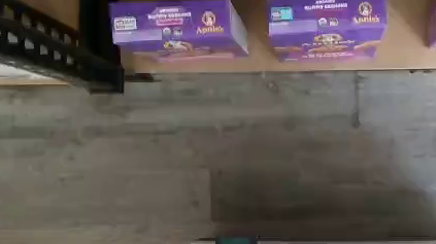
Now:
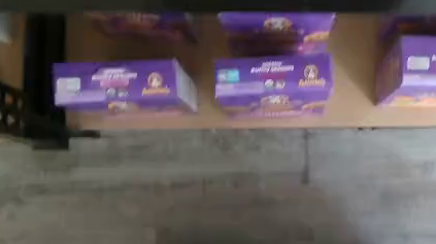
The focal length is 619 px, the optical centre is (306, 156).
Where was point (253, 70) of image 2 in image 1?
[306, 8]
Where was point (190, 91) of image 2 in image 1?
[241, 32]
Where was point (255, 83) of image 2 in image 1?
[308, 21]
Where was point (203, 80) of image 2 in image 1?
[253, 23]
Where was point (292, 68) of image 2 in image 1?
[345, 5]
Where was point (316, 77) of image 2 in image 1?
[371, 15]
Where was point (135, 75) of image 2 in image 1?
[189, 14]
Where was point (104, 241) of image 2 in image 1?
[160, 182]
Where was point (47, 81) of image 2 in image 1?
[103, 23]
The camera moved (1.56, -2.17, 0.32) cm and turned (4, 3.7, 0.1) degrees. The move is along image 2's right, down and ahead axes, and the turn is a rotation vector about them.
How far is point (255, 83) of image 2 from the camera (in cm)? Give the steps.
Same point in image 1: (308, 21)
Lens distortion: small
Corrected for the turn = (308, 21) rotated by (-4, -3.7, -0.1) degrees = (268, 65)
Shift in y = 65 - 83 = -18 px
Pixels from centre = 65 - 156 = -91 px
Depth = (focal length · move down - pixels from centre · move ahead) / shift = (619 · (-2.17) - (-91) · 0.32) / (-18) = (-1343.23 - (-29.12)) / (-18) = -1314.11 / (-18) = 73.0 cm
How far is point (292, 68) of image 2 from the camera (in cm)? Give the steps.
Same point in image 1: (345, 5)
Lens distortion: small
Corrected for the turn = (345, 5) rotated by (-4, -3.7, -0.1) degrees = (304, 50)
Shift in y = 50 - 68 = -18 px
Pixels from centre = 50 - 156 = -106 px
Depth = (focal length · move down - pixels from centre · move ahead) / shift = (619 · (-2.17) - (-106) · 0.32) / (-18) = (-1343.23 - (-33.92)) / (-18) = -1309.31 / (-18) = 72.7 cm
